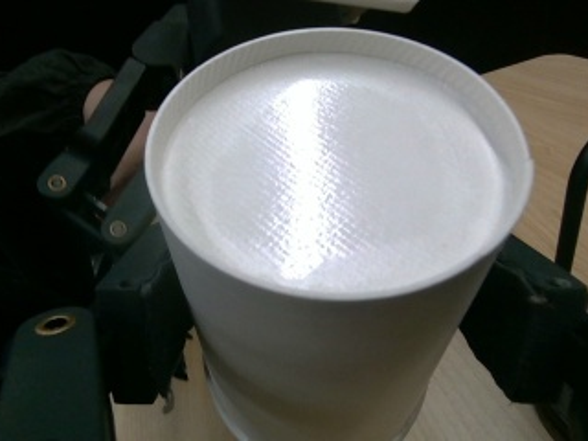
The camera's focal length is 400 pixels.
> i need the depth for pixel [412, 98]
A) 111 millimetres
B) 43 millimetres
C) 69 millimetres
C) 69 millimetres
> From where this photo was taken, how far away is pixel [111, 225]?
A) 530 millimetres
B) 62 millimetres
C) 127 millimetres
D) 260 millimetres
C) 127 millimetres
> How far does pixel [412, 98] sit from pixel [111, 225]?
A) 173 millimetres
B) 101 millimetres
B) 101 millimetres
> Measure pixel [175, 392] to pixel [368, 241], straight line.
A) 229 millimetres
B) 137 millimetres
A) 229 millimetres
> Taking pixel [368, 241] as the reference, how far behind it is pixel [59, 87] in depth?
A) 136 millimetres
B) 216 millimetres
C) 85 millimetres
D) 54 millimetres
B) 216 millimetres
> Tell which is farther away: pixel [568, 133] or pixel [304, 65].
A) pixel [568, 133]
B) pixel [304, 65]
A) pixel [568, 133]
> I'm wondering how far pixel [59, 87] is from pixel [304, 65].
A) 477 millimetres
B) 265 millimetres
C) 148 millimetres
B) 265 millimetres
